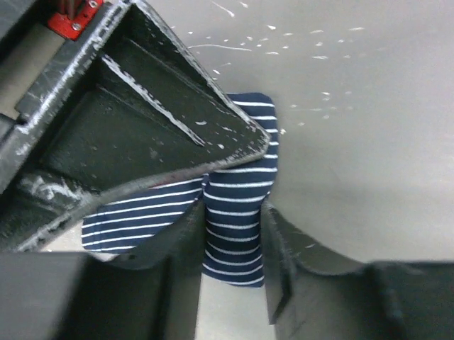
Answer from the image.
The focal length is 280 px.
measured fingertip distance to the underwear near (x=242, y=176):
0.8 inches
